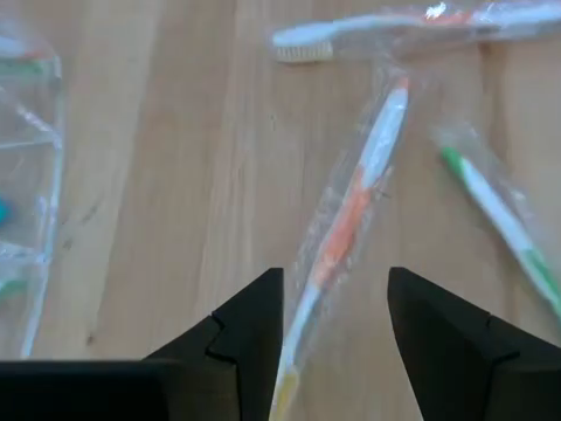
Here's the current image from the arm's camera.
How far must the end effector move forward until its tips are level with the orange-and-white wrapped toothbrush located at column 348, row 205?

Estimated 7.9 centimetres.

What's the horizontal offset of the orange-and-white wrapped toothbrush located at column 348, row 205 from the tool tip in this view?

I'd say 1.4 centimetres to the right.

